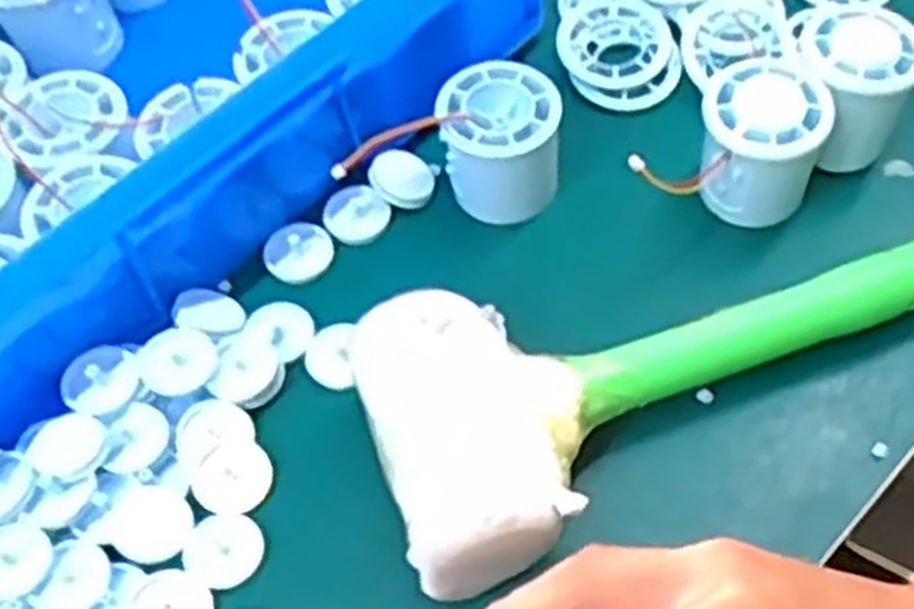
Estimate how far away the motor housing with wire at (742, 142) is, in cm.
48.5
